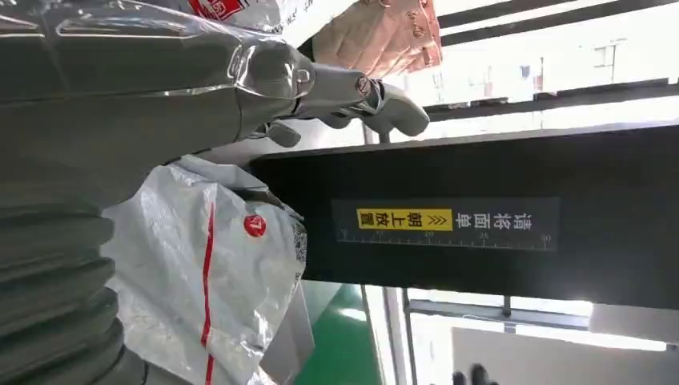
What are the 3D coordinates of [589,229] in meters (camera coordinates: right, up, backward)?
(0.189, -0.027, -0.262)

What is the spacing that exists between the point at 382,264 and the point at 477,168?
12.4 centimetres

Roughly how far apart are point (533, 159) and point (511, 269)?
0.10 metres

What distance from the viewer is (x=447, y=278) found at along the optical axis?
1.023 ft

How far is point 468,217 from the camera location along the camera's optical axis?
29.2 centimetres

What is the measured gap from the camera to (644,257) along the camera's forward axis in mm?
255

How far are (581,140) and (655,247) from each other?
9.6 cm

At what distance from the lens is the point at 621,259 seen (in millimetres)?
260

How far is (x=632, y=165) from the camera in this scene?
0.795 ft

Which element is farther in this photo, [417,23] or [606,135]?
[417,23]

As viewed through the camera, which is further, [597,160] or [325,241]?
[325,241]

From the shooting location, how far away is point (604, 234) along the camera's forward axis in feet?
0.85

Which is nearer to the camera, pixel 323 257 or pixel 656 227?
pixel 656 227

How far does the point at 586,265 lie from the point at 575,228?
0.03 metres

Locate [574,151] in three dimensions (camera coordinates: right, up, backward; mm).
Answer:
(171, 32, -253)

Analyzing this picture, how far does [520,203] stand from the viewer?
0.28 meters

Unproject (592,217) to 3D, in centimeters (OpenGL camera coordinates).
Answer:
(18.9, -1.8, -26.0)

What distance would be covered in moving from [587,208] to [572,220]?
0.01m

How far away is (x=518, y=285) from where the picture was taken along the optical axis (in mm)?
292

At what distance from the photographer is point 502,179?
27.5cm
